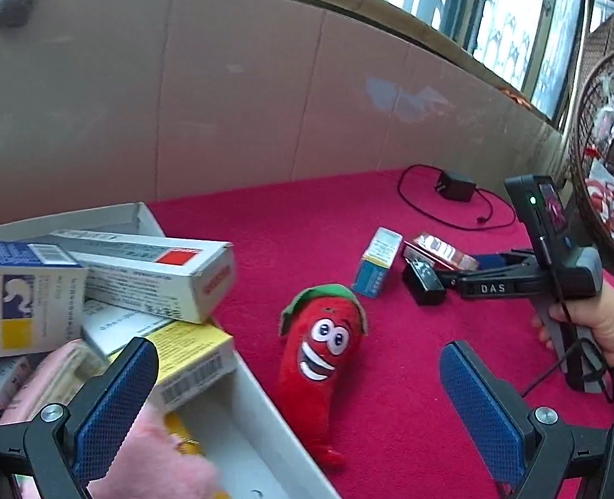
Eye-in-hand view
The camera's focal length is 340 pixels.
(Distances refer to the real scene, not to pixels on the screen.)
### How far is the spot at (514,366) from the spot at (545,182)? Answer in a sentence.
The spot at (545,182) lies at a distance from the spot at (514,366) of about 6.8 in.

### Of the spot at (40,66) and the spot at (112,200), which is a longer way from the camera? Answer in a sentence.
Ranking the spot at (40,66) and the spot at (112,200) by depth, the farther comes out as the spot at (112,200).

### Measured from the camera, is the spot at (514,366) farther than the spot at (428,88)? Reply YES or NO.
NO

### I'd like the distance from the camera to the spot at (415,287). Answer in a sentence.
Along the camera's viewing axis, the spot at (415,287) is 12.4 in out.

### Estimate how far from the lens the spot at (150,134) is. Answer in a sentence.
The spot at (150,134) is at a depth of 12.6 in.

